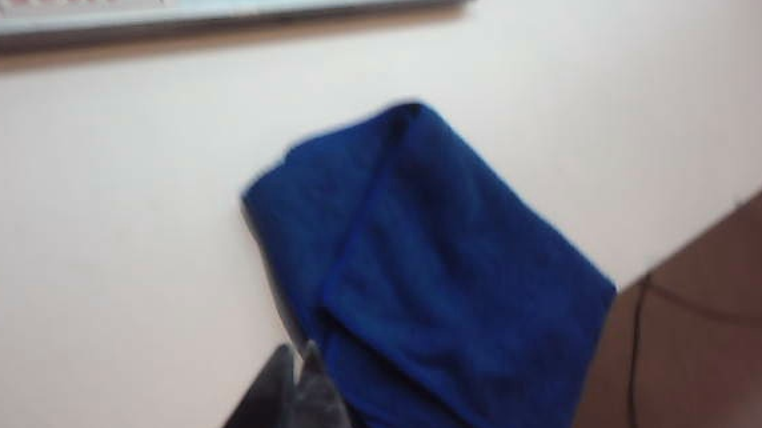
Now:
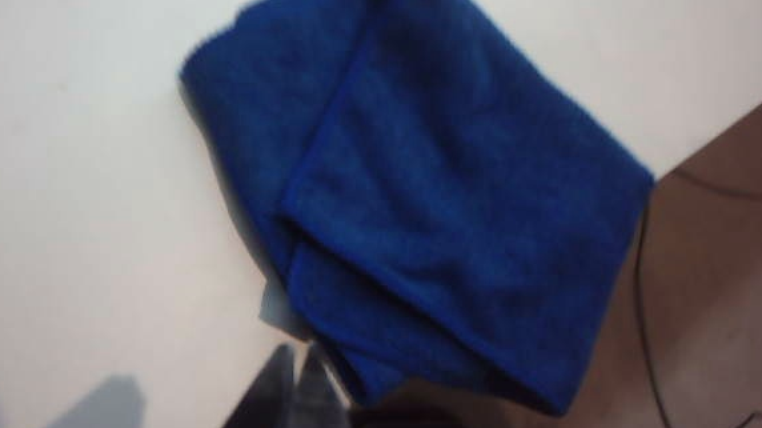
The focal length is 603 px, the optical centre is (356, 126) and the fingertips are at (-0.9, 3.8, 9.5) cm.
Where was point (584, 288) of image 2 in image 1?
[561, 377]
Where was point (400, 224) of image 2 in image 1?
[410, 318]
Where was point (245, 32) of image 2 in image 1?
[294, 164]
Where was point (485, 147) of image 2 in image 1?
[477, 258]
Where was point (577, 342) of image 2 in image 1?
[555, 424]
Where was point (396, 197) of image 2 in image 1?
[407, 297]
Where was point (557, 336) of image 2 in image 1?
[539, 418]
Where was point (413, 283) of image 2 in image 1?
[422, 367]
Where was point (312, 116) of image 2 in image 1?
[342, 231]
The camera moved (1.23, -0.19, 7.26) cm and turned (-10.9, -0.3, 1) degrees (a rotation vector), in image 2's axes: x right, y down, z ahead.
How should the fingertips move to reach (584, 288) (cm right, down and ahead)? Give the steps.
Same point in image 1: (561, 377)
Lens distortion: small
Without the rotation = (561, 377) rotated by (10.9, 0.3, -1) degrees = (556, 248)
Shift in y = 248 - 288 = -40 px
Pixels from centre = 248 - 126 = 122 px
Depth = (focal length × move down - pixels from centre × move ahead) / shift = (603 × (-0.19) - 122 × 7.26) / (-40) = (-114.57 - 885.72) / (-40) = -1000.29 / (-40) = 25.0 cm
Right of the camera = (x - centre x) × depth / focal length = (584 - 356) × 25.0 / 603 = 9.5 cm
Down from the camera = (y - centre y) × depth / focal length = (288 - 126) × 25.0 / 603 = 6.7 cm
Offset = (right, down, depth) - fingertips = (9.5, 6.7, 25.0) - (-0.9, 3.8, 9.5) = (10.4, 2.9, 15.5) cm
If I closed now, would that point be between the fingertips? no
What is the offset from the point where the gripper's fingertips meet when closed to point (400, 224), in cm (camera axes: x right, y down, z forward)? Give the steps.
Same point in image 1: (410, 318)
Lens distortion: small
Without the rotation = (410, 318) rotated by (10.9, 0.3, -1) degrees = (413, 197)
Shift in y = 197 - 224 = -27 px
Pixels from centre = 197 - 126 = 71 px
Depth = (focal length × move down - pixels from centre × move ahead) / shift = (603 × (-0.19) - 71 × 7.26) / (-27) = (-114.57 - 515.46) / (-27) = -630.03 / (-27) = 23.3 cm
Right of the camera = (x - centre x) × depth / focal length = (400 - 356) × 23.3 / 603 = 1.7 cm
Down from the camera = (y - centre y) × depth / focal length = (224 - 126) × 23.3 / 603 = 3.8 cm
Offset = (right, down, depth) - fingertips = (1.7, 3.8, 23.3) - (-0.9, 3.8, 9.5) = (2.6, 0.0, 13.8) cm
If I closed now, would that point be between the fingertips? no
